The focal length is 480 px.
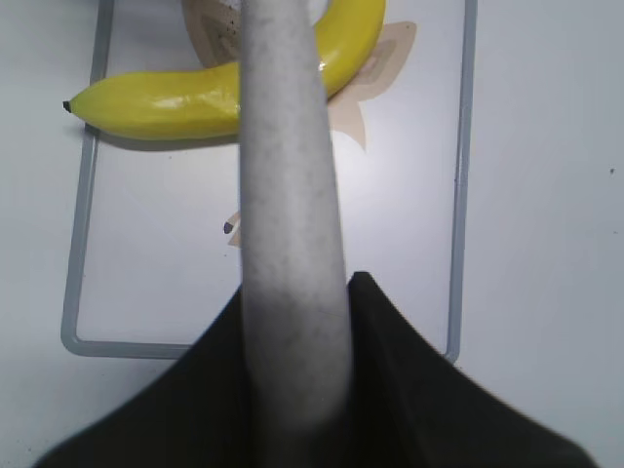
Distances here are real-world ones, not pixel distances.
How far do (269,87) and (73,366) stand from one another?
237 mm

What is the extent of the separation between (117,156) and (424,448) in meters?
0.251

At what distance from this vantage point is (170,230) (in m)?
0.268

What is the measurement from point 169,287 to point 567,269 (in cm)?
23.9

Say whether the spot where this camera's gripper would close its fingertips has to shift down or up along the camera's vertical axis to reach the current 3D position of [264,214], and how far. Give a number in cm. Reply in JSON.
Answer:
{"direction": "up", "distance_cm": 2.6}

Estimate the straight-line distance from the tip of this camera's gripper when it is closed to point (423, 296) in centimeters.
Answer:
17.7

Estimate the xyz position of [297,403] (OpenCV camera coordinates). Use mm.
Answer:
(-3, 31, 80)

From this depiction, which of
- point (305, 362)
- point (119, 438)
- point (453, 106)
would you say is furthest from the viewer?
point (453, 106)

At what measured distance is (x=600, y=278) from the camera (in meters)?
0.300

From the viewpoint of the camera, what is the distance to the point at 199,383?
7.4 centimetres

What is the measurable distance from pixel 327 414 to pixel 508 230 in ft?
0.804

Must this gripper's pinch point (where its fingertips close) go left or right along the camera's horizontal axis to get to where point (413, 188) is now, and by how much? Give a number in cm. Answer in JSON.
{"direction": "right", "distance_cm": 6.1}

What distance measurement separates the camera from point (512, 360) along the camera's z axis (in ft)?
0.958

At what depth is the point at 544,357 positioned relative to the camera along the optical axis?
29.4 centimetres

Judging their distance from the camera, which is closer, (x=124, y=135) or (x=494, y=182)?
(x=124, y=135)

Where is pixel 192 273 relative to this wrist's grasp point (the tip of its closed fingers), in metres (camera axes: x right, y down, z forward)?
(-0.067, 0.007, 0.147)

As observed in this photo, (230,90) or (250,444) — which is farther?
(230,90)

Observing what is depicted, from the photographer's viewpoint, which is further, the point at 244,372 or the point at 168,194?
the point at 168,194

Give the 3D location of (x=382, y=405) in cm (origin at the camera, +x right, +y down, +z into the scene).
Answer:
(1.1, 3.0, 7.6)

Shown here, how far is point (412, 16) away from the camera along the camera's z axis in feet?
0.953

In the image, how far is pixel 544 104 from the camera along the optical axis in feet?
0.983

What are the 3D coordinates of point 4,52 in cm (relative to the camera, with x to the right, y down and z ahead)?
(-17.2, -9.1, 26.7)

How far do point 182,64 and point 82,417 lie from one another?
0.203m

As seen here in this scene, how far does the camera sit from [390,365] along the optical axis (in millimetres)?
79

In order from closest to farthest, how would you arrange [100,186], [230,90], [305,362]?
[305,362] < [230,90] < [100,186]

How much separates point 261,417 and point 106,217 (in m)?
0.213

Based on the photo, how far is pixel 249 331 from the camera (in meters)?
0.087
